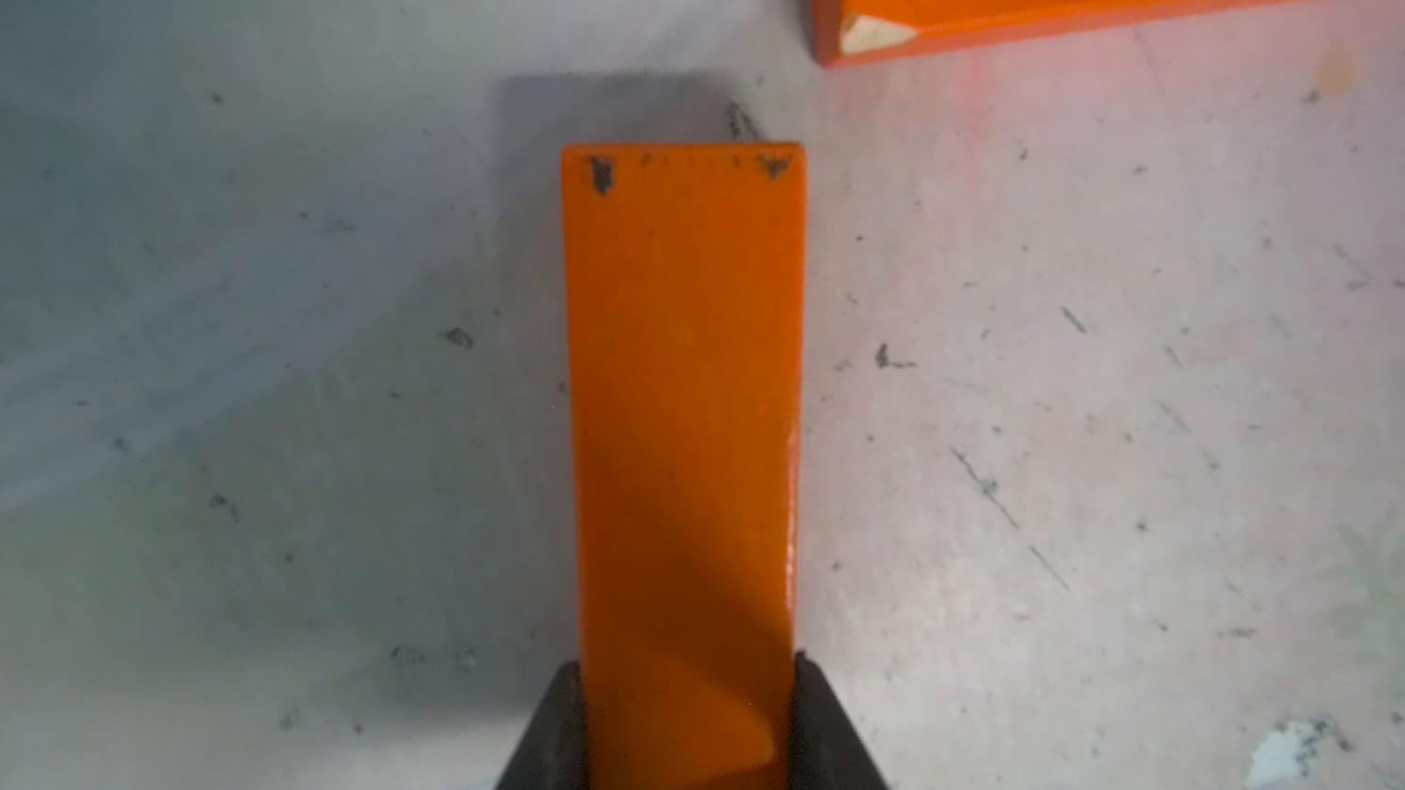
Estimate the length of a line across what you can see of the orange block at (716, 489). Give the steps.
Actual size ~ 2.7 cm
Endpoints: (576, 490), (796, 489)
Apparent size = sqrt((796 - 576)**2 + (490 - 489)**2) = 220 px
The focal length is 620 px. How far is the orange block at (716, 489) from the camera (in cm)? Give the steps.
Depth = focal length * actual size / apparent size = 620 * 2.7 / 220 = 7.6 cm
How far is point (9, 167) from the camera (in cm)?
8.1
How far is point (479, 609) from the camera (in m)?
0.095
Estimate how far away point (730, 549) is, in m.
0.076
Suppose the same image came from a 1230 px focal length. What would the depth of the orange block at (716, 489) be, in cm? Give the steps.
Depth = focal length * actual size / apparent size = 1230 * 2.7 / 220 = 15.1 cm
